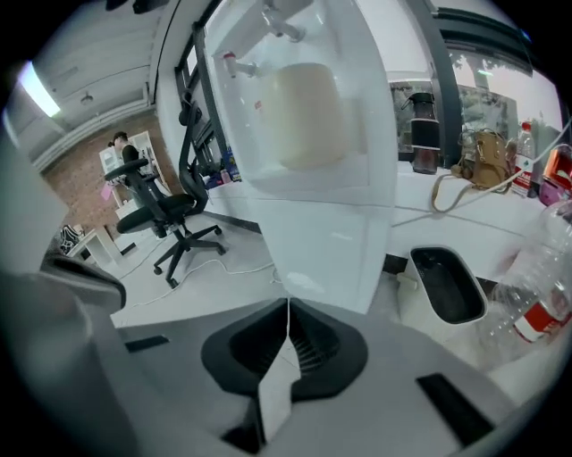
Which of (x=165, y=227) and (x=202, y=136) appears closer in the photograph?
(x=165, y=227)

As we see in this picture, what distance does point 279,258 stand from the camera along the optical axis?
38.7 cm

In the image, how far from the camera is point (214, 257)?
88.6cm

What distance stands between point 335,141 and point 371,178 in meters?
0.06

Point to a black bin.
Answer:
[447,284]

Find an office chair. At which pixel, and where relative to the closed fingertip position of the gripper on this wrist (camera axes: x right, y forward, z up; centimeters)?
(170, 214), offset (-65.8, 52.0, 14.8)

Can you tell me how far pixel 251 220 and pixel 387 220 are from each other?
948mm

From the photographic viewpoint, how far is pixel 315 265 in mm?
295

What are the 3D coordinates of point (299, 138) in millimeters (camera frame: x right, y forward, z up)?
(11, 104, 81)

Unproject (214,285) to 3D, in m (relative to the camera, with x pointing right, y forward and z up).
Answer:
(-0.396, 0.656, -0.294)

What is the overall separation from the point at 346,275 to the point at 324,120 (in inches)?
10.11

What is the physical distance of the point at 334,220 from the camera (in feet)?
0.64

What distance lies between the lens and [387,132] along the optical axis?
0.309 ft

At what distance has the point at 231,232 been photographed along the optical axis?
1.17m

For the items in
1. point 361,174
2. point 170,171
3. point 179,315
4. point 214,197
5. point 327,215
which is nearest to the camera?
point 361,174

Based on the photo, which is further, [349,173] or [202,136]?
[202,136]

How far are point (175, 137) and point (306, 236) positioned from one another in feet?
8.51

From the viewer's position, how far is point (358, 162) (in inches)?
4.93

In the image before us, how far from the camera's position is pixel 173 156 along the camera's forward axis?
6.136ft
